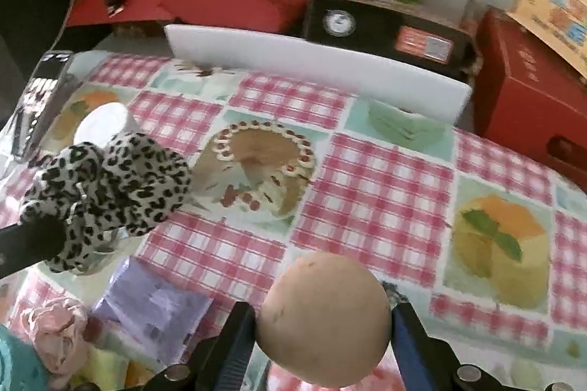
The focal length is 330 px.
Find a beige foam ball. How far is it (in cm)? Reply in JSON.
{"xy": [323, 322], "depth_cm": 10.7}
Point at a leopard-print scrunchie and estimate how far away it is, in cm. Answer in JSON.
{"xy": [132, 184], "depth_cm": 13.3}
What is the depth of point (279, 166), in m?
0.30
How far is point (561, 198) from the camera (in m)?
0.29
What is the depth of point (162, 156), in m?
0.15
